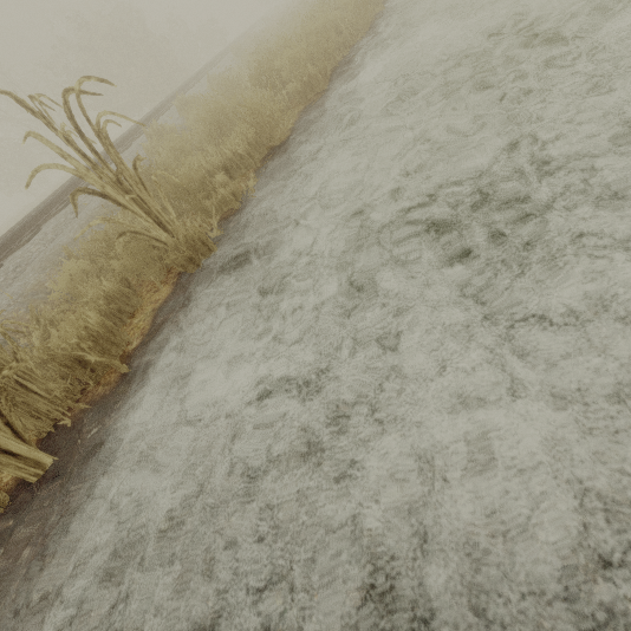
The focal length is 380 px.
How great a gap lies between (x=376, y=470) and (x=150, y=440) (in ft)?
4.70

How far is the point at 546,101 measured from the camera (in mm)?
2425

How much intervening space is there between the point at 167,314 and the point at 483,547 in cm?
275

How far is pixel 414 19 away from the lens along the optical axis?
18.5 feet

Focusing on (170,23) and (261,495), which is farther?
(170,23)

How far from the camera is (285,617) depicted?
1303 mm

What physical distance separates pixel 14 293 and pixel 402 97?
4.81 meters

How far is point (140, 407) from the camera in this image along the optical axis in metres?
2.54

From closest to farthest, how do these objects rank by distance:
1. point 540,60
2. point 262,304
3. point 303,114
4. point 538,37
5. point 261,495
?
point 261,495
point 262,304
point 540,60
point 538,37
point 303,114

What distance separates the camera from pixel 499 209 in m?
2.00

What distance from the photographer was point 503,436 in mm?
1299

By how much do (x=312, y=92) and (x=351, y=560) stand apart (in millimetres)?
5874

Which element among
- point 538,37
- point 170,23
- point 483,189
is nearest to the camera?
point 483,189

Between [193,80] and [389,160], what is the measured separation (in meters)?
15.1

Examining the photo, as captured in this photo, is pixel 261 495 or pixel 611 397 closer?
pixel 611 397

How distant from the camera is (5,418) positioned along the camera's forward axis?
7.80 feet

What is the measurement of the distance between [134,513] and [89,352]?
1383 millimetres

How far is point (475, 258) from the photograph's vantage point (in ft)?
6.12

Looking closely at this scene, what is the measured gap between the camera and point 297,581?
1352 millimetres

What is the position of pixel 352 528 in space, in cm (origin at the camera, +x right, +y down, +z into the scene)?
(13, 75, 137)

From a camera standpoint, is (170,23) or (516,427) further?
(170,23)

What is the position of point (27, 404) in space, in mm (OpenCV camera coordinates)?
(-2064, 631, 2808)
